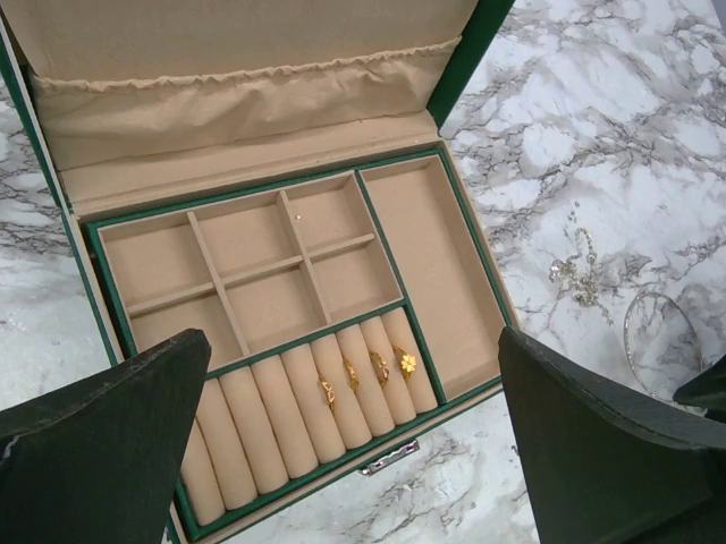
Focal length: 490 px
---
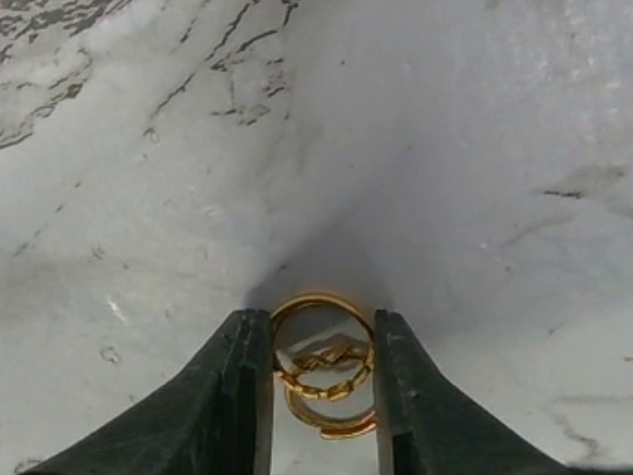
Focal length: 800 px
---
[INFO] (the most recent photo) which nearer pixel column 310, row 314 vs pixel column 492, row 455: Pixel column 492, row 455.
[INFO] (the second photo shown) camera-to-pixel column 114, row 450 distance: 8.4 cm.
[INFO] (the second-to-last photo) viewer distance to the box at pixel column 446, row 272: 32.4 cm.
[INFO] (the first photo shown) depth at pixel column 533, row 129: 45.2 cm.
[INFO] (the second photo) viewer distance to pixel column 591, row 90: 12.8 cm.
